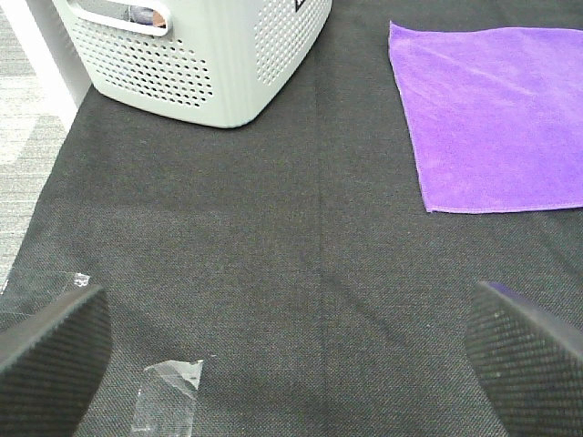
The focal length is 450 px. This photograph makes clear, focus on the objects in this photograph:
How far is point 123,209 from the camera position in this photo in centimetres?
46.9

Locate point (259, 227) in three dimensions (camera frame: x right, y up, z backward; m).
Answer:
(-0.031, -0.029, -0.449)

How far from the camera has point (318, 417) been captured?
338 millimetres

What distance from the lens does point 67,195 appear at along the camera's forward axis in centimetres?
48.4

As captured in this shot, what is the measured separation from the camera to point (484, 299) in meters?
0.113

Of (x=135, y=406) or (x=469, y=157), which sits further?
(x=469, y=157)

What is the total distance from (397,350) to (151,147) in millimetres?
348

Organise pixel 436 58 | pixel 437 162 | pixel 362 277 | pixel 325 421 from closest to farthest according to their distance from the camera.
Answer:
pixel 325 421 → pixel 362 277 → pixel 437 162 → pixel 436 58

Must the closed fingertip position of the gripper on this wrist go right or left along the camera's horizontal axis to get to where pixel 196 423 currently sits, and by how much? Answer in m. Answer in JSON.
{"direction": "left", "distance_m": 0.069}

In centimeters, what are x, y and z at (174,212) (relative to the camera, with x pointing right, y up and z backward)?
(-11.9, -1.4, -46.5)

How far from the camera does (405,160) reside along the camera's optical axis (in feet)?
1.639

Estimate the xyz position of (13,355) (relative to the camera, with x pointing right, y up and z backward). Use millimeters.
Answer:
(-50, -28, -82)

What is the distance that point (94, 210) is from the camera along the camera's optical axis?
0.470 metres

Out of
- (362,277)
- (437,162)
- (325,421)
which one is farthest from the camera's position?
(437,162)

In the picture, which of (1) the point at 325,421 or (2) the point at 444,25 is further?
(2) the point at 444,25

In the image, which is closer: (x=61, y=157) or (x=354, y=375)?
(x=354, y=375)

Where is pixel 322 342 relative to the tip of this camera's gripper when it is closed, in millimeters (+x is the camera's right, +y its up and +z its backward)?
(27, -88, -252)

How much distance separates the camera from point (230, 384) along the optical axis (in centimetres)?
35.5

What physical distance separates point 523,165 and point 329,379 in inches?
12.30

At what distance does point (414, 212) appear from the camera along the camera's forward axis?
0.454m

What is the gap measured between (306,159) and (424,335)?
22.5 centimetres

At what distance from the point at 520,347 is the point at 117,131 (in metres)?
0.528

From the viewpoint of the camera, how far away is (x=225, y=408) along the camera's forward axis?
34.3 centimetres

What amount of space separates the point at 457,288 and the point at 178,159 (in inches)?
12.69

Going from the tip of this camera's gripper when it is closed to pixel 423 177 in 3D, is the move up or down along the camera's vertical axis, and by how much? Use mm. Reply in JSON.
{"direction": "up", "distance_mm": 54}

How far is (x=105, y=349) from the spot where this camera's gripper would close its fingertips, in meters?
0.048

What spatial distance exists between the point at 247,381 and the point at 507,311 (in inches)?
11.45
